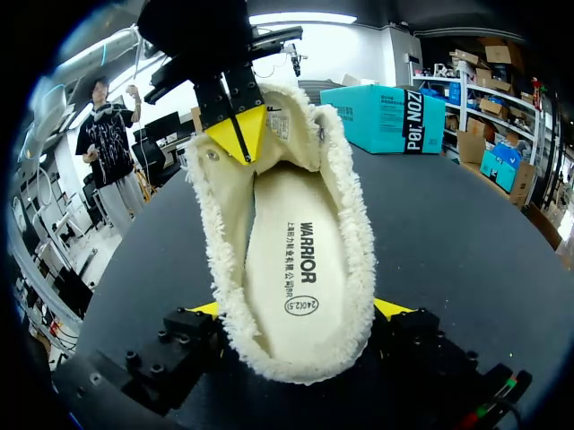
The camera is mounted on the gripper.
Is the spot at pixel (359, 72) farther from the camera than the spot at pixel (257, 363)? Format: JSON
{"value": true}

What's the depth of the spot at pixel (223, 192) in this frame (centimeters)? Format: JSON
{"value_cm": 10.3}

Range to the spot at pixel (447, 159) (centimeters)? Format: JSON
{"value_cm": 32.8}

What's the distance between the spot at pixel (359, 72) and the spot at pixel (173, 264) (centimeters)? Format: JSON
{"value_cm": 362.8}

